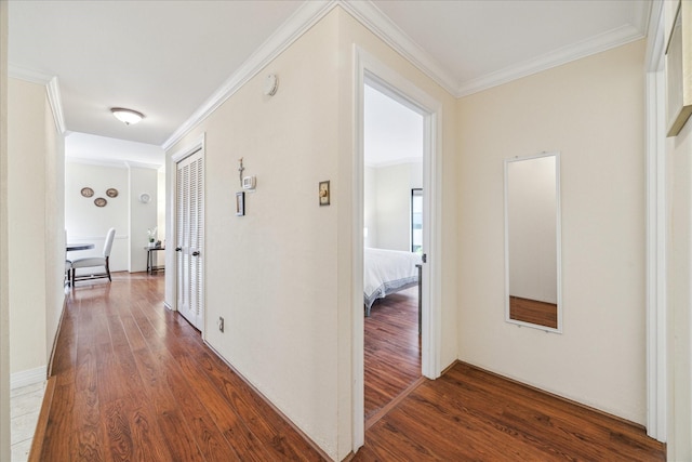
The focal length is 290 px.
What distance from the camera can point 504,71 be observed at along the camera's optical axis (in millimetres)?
2184

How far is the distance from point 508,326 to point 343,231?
166 centimetres

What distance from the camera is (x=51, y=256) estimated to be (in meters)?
2.64

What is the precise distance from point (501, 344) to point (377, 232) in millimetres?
5045

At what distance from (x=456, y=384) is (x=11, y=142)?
3.78m

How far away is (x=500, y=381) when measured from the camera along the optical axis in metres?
2.20

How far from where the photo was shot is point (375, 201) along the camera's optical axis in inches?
284

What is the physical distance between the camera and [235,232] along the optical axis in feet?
7.76

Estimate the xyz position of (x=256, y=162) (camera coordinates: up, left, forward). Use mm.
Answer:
(498, 652, 2090)

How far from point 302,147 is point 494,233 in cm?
166

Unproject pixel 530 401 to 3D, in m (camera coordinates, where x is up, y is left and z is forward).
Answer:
(-1.16, -1.25, 1.94)

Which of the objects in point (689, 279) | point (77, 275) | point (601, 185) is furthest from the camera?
point (77, 275)

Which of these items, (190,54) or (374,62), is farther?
(190,54)

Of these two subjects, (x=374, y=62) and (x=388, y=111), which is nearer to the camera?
(x=374, y=62)

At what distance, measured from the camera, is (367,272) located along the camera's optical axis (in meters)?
3.69

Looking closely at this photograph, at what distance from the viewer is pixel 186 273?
353 cm

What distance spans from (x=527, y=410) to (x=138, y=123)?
15.3 feet

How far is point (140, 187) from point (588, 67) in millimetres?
8049

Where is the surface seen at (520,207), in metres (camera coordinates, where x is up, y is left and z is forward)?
(0.18, -1.33, 2.17)

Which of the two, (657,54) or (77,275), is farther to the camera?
(77,275)

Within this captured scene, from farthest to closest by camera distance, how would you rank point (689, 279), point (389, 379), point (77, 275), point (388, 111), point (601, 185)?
point (77, 275) > point (388, 111) > point (389, 379) > point (601, 185) > point (689, 279)

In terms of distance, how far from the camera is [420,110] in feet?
6.97

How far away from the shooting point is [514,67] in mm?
2133
